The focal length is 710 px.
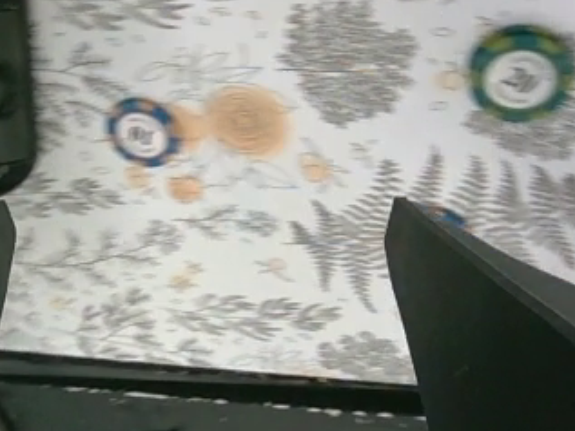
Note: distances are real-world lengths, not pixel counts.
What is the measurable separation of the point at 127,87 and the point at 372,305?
176mm

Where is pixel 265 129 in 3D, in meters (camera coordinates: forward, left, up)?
(0.344, 0.011, 0.042)

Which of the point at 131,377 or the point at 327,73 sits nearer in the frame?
the point at 327,73

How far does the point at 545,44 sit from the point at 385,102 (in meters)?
0.07

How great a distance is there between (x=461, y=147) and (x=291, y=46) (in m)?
0.09

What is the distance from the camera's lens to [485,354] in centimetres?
10.8

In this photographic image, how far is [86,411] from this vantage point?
0.52m

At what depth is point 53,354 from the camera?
49.6cm

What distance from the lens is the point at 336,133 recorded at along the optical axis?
0.34m

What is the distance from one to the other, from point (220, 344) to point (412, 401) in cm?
11.8

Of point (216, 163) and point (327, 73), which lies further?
point (216, 163)

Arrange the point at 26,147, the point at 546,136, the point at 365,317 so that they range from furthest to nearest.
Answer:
the point at 365,317 → the point at 26,147 → the point at 546,136

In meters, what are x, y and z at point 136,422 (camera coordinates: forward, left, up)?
(0.515, 0.108, -0.147)

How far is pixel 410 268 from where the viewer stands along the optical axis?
144 mm

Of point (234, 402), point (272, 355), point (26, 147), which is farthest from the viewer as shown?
point (234, 402)

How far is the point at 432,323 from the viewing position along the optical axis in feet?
0.43

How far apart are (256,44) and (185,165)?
0.271 ft

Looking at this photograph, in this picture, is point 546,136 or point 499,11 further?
point 546,136

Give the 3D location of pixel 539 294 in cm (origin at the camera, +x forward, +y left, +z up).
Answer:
(10.1, -3.4, -1.0)

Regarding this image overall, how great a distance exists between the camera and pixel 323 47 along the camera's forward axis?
31.2cm

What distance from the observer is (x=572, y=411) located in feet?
0.28

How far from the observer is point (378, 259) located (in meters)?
0.38

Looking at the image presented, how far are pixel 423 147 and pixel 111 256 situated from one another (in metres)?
0.20
